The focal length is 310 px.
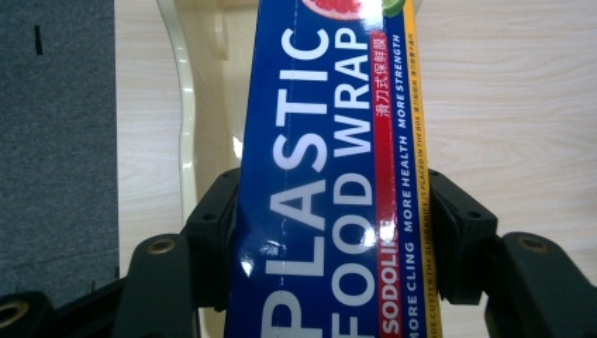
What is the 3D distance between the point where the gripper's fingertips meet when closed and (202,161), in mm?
135

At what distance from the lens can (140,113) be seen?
0.350 m

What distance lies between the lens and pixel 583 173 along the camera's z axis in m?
0.413

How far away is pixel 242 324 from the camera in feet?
0.246

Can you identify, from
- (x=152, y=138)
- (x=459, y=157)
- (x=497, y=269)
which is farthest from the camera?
(x=459, y=157)

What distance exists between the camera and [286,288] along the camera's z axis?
0.255 ft

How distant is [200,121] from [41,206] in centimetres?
103.2

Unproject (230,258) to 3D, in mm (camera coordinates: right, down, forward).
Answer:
(-17, 23, 78)

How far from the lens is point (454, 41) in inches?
16.02

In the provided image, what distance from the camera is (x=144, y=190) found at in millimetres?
342

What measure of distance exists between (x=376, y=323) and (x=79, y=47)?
1258 mm

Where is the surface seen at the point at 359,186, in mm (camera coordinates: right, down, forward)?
(17, 5, 86)

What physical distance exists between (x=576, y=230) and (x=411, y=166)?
0.469 meters

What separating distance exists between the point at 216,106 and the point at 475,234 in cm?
26.6

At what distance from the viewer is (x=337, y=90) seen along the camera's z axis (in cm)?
9.5

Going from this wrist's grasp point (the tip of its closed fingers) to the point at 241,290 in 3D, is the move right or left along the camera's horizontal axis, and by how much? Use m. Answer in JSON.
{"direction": "left", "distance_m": 0.024}

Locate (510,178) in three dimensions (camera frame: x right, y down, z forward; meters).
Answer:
(0.278, 0.012, 0.399)

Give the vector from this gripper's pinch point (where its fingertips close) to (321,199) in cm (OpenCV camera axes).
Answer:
(-0.3, 0.1, -2.9)

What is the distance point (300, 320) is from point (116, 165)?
107.2 cm

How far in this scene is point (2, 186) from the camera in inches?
36.88

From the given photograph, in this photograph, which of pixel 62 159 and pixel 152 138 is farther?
pixel 62 159

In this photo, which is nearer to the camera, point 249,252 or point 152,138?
point 249,252

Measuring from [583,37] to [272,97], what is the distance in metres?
0.557

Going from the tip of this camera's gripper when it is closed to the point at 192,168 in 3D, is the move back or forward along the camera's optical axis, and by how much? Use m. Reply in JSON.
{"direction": "forward", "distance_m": 0.087}

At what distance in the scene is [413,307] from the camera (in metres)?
0.078

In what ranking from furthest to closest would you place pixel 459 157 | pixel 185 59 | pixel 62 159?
pixel 62 159 → pixel 459 157 → pixel 185 59

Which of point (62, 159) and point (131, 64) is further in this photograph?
point (62, 159)
